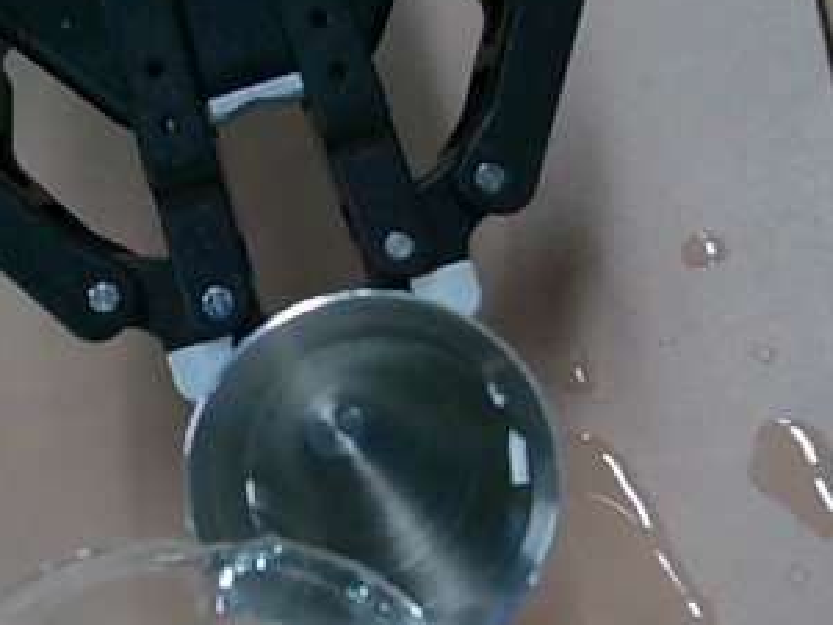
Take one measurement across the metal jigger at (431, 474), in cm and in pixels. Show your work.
Actual size ≈ 4.8 cm
Endpoints: (221, 375), (552, 531)
Apparent size = √((552 − 221)² + (531 − 375)²) = 366 px
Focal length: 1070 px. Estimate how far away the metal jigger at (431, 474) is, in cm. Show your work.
Distance = focal length × actual size ÷ apparent size = 1070 × 4.8 ÷ 366 = 14.0 cm
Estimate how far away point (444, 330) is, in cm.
14.0
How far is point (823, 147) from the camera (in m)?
0.245
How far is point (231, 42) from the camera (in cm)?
17.3
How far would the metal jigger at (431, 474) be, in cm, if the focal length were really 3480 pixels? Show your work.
Distance = focal length × actual size ÷ apparent size = 3480 × 4.8 ÷ 366 = 45.6 cm
